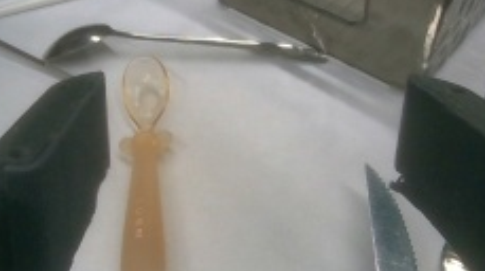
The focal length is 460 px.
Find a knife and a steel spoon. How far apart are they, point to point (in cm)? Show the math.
Knife: at (394, 253), depth ≈ 17.2 cm
Steel spoon: at (85, 37), depth ≈ 31.1 cm
Difference in the image plane ≈ 17.9 cm
Depth difference = 31.1 - 17.2 = 13.9 cm
Distance = √(difference in the image plane² + depth difference²) = √(17.9² + 13.9²) = 22.7 cm
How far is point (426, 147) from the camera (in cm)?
9.1
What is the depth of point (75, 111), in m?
0.082
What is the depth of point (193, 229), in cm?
20.4
